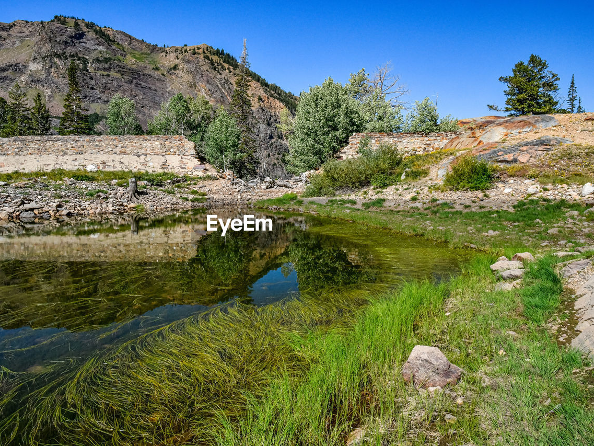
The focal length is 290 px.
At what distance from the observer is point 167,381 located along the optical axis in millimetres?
3325

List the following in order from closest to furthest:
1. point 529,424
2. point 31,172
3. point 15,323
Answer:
point 529,424 < point 15,323 < point 31,172

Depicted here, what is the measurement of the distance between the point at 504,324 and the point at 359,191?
18.4 metres

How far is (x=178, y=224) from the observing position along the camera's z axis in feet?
50.2

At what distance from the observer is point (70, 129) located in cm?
4803

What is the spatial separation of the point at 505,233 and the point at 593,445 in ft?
32.9

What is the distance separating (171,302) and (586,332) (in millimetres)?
6265

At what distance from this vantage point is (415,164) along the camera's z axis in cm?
2135

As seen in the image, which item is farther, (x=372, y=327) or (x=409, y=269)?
(x=409, y=269)

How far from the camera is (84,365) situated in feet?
11.7

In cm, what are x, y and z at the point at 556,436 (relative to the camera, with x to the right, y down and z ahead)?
(192, 159, 218)

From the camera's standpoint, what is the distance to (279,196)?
26.4 meters

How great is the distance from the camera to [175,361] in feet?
12.2

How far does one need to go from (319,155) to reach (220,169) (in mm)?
13412

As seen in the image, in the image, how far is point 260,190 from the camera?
2958 cm

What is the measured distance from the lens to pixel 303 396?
9.49ft

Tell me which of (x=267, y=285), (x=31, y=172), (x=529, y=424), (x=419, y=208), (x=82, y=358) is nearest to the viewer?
(x=529, y=424)

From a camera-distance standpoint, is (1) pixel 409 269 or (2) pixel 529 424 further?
(1) pixel 409 269

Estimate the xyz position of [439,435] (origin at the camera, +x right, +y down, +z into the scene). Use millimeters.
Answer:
(1218, 1816, 2485)

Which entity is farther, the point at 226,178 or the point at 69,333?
the point at 226,178

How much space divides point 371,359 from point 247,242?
8.34 m

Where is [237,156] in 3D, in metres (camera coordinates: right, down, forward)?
(-7.48, -8.36, 35.97)

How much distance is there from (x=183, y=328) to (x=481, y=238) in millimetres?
10264
